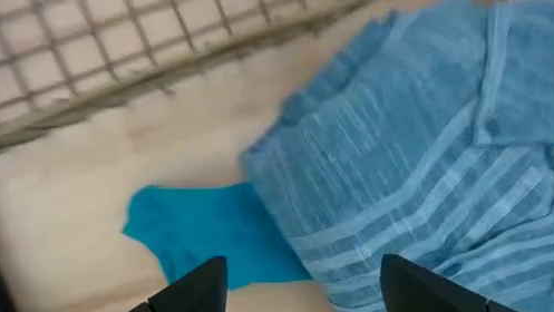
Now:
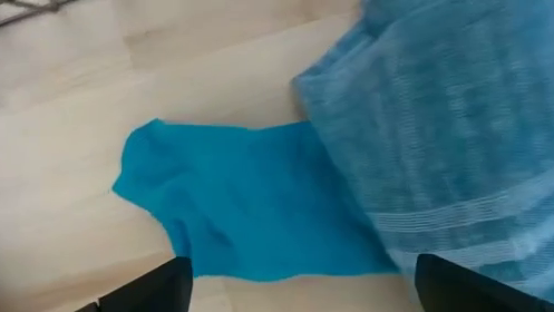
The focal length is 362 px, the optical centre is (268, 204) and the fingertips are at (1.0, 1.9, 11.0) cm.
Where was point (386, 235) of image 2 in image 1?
[298, 253]
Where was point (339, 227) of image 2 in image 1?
[273, 250]
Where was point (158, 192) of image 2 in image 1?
[154, 232]
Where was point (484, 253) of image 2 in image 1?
[344, 258]
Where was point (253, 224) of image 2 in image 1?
[216, 250]
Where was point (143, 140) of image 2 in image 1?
[143, 198]
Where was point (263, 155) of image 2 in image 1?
[222, 205]
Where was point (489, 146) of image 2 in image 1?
[331, 197]
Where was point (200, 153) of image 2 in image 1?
[181, 205]
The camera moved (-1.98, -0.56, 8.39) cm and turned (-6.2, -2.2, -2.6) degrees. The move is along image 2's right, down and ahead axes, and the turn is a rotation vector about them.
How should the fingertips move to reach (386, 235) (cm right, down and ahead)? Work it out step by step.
Match in image 1: (298, 253)
Lens distortion: small
With the camera's turn undone = (298, 253) rotated by (6.2, 2.2, 2.6) degrees = (310, 215)
Shift in x = 310 - 386 = -76 px
Pixels from centre = 310 - 268 = 42 px
Depth = (focal length · move right - pixels from centre · move ahead) / shift = (362 · (-1.98) - 42 · 8.39) / (-76) = (-716.76 - 352.38) / (-76) = -1069.14 / (-76) = 14.1 cm
Right of the camera = (x - centre x) · depth / focal length = (386 - 268) · 14.1 / 362 = 4.6 cm
Down from the camera = (y - centre y) · depth / focal length = (235 - 204) · 14.1 / 362 = 1.2 cm
Offset = (right, down, depth) - fingertips = (4.6, 1.2, 14.1) - (1.0, 1.9, 11.0) = (3.6, -0.7, 3.1) cm
Between the fingers? no
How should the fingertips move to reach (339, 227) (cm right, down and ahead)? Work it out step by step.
Match in image 1: (273, 250)
Lens distortion: small
With the camera's turn undone = (273, 250) rotated by (6.2, 2.2, 2.6) degrees = (286, 211)
Shift in x = 286 - 339 = -53 px
Pixels from centre = 286 - 268 = 18 px
Depth = (focal length · move right - pixels from centre · move ahead) / shift = (362 · (-1.98) - 18 · 8.39) / (-53) = (-716.76 - 151.02) / (-53) = -867.78 / (-53) = 16.4 cm
Right of the camera = (x - centre x) · depth / focal length = (339 - 268) · 16.4 / 362 = 3.2 cm
Down from the camera = (y - centre y) · depth / focal length = (227 - 204) · 16.4 / 362 = 1.0 cm
Offset = (right, down, depth) - fingertips = (3.2, 1.0, 16.4) - (1.0, 1.9, 11.0) = (2.2, -0.9, 5.4) cm
Between the fingers? no
